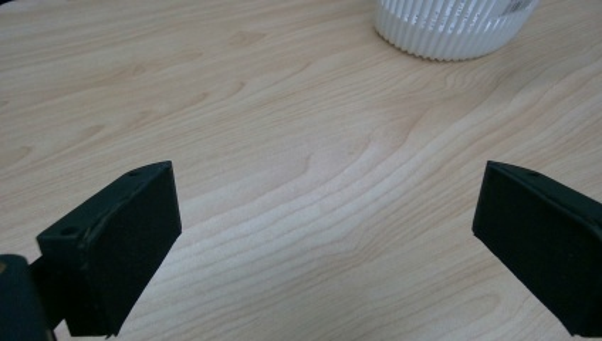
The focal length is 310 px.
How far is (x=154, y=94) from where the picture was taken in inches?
10.21

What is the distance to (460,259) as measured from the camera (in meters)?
0.180

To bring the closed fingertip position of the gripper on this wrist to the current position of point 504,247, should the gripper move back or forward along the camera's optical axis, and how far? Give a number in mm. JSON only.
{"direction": "back", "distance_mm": 30}

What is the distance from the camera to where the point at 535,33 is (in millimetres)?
319

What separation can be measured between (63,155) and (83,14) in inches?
8.01

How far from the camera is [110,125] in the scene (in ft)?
0.783

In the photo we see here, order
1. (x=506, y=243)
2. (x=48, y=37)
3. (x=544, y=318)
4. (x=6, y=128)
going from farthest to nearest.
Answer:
(x=48, y=37)
(x=6, y=128)
(x=544, y=318)
(x=506, y=243)

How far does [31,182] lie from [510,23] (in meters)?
0.393

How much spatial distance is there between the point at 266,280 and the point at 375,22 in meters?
0.265

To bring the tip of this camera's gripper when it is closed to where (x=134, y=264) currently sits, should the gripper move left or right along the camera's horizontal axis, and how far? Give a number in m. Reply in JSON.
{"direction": "left", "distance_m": 0.048}

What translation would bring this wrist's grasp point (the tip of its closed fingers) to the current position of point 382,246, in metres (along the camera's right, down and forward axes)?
(0.039, 0.043, 0.072)

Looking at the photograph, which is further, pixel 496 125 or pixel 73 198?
pixel 496 125

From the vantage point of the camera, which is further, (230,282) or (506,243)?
(230,282)

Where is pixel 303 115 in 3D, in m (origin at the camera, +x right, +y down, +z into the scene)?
(0.002, -0.044, 0.246)

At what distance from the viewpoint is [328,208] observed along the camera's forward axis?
0.199 m

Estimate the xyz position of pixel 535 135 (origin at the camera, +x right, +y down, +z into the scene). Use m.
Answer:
(0.182, -0.027, 0.236)

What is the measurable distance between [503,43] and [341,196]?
0.743 feet

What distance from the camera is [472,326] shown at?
16.0 centimetres

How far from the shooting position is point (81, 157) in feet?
0.726

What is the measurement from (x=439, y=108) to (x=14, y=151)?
327 mm

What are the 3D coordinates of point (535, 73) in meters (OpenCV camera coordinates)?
(0.216, -0.090, 0.281)

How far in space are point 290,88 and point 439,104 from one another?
12.5 centimetres

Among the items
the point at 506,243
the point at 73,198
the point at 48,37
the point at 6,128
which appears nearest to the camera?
the point at 506,243

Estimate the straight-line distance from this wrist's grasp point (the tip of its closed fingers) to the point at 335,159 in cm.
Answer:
11.1

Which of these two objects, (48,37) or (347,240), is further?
(48,37)

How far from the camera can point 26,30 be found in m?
0.314

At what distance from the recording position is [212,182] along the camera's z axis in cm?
21.0
